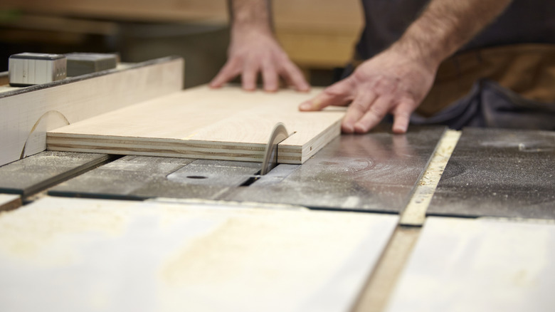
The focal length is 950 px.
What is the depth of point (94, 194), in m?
0.85
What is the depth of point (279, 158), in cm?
98.4
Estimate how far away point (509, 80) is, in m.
1.43
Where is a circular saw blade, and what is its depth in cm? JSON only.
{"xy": [273, 147], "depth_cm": 96.8}
